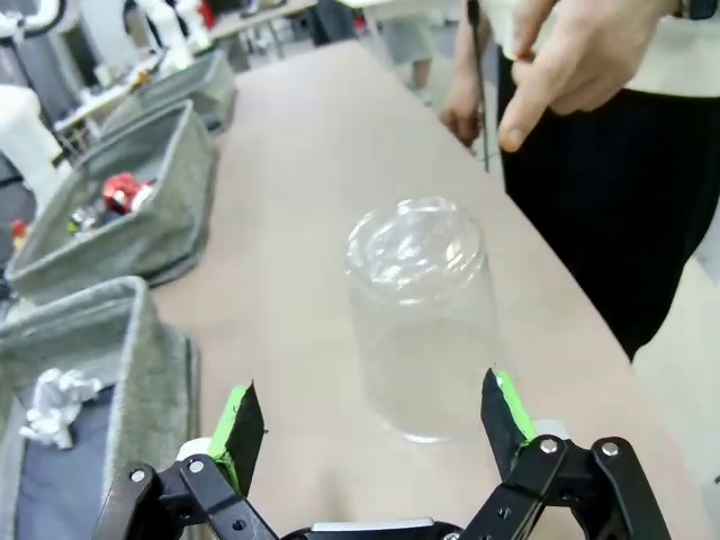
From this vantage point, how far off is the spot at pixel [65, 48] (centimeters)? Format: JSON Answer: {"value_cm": 391.6}
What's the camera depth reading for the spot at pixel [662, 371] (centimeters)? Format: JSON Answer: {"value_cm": 87.2}
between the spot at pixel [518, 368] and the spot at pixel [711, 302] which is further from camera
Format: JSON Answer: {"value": "spot at pixel [711, 302]"}
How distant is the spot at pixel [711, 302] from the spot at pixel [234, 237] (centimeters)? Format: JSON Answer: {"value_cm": 135.4}
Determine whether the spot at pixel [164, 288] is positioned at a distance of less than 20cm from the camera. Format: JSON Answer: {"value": false}
